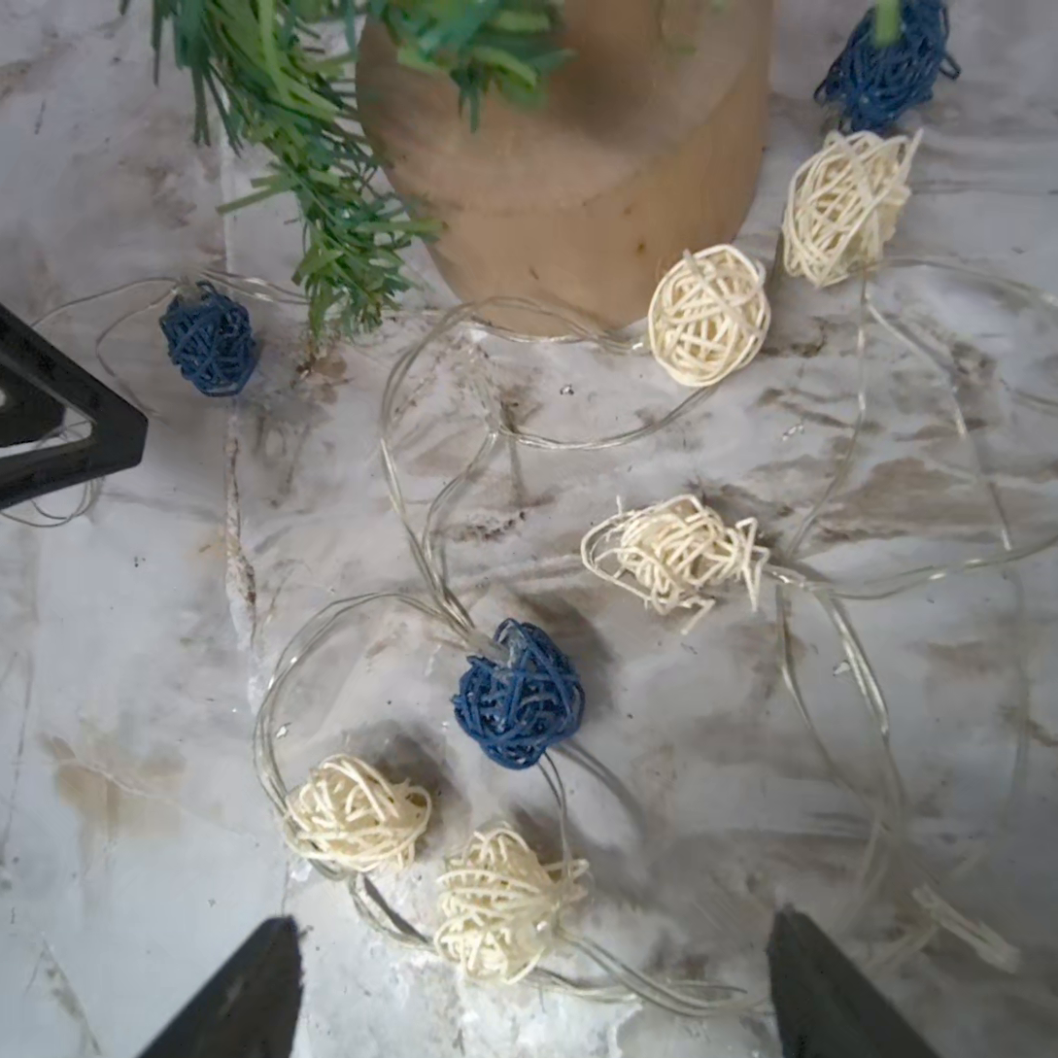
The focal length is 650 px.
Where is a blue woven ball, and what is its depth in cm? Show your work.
Pixel: (520, 701)
Endpoints: (471, 737), (564, 654)
Size in the image = sqrt((564 - 471)**2 + (737 - 654)**2) = 125 px
True size ~ 3.0 cm
Distance from the camera = focal length * true size / size in the image = 650 * 3.0 / 125 = 15.6 cm
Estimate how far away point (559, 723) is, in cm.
15.9
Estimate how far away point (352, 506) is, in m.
0.20
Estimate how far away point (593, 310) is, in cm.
18.2
